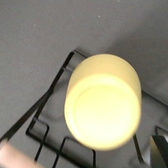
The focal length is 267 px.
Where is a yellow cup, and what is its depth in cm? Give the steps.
Position in the image: (102, 102)
Endpoints: (102, 54), (102, 151)
Size in the image = 151 - 54 = 97 px
True size ≈ 7.7 cm
Distance from the camera = focal length × true size / size in the image = 267 × 7.7 / 97 = 21.2 cm
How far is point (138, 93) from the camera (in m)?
0.204
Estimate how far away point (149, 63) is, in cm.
33.9
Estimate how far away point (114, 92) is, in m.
0.194
